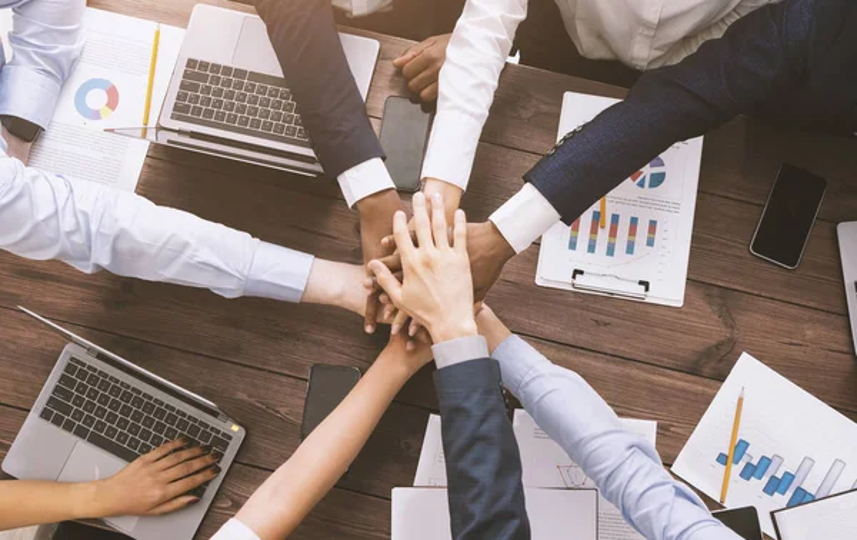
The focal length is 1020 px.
Tell me the distance from the viewpoint to the laptop keyboard located at 122,415. A rough figure will do.
About 1.4 m
Which is nearest the camera out of the spot at 386,22 and the black smartphone located at 789,216?
The black smartphone located at 789,216
Find out if the pencil located at 732,447 is farther than 3 m from the camera
(yes/no)
No
